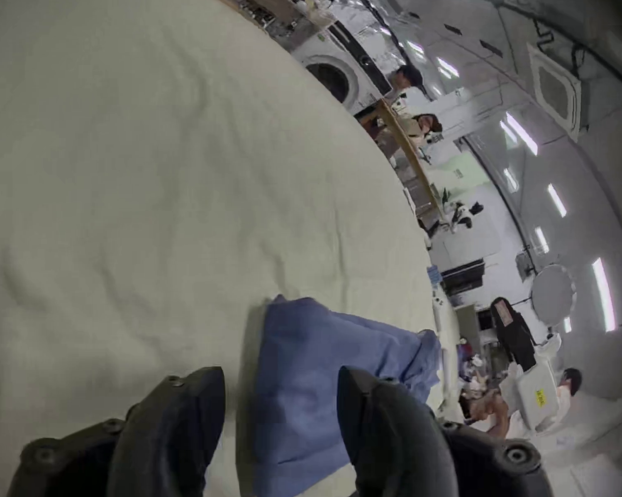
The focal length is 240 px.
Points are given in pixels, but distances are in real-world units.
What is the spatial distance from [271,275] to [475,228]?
5.45 meters

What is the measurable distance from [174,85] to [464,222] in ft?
15.11

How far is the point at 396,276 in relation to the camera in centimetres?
46.0

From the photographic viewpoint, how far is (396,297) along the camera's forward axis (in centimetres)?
41.7

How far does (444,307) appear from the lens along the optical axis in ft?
2.59

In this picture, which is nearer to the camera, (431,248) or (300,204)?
(300,204)

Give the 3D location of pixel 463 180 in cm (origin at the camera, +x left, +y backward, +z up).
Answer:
(-343.1, -452.4, 155.1)

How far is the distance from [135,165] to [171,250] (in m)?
0.06

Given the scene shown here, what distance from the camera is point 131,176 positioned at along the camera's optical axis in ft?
0.36

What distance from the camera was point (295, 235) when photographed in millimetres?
220

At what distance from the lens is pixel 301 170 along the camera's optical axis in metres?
0.29

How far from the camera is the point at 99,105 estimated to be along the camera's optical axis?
0.315 ft

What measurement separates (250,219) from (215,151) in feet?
0.22

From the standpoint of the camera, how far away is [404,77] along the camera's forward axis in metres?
1.80

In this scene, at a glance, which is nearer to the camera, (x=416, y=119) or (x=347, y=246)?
(x=347, y=246)

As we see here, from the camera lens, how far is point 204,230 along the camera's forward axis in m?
0.14

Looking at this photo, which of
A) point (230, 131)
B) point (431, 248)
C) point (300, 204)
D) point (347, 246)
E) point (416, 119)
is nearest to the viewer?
point (230, 131)

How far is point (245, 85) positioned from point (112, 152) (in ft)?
0.77

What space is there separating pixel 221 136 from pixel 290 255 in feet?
0.41

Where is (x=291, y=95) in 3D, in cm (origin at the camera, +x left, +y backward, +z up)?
(2.8, -39.8, 29.7)

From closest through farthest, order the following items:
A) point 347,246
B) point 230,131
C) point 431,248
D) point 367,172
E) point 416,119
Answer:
point 230,131, point 347,246, point 367,172, point 416,119, point 431,248

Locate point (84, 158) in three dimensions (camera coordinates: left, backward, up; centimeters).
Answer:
(12.3, -8.4, 5.4)

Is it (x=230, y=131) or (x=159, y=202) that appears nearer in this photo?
(x=159, y=202)
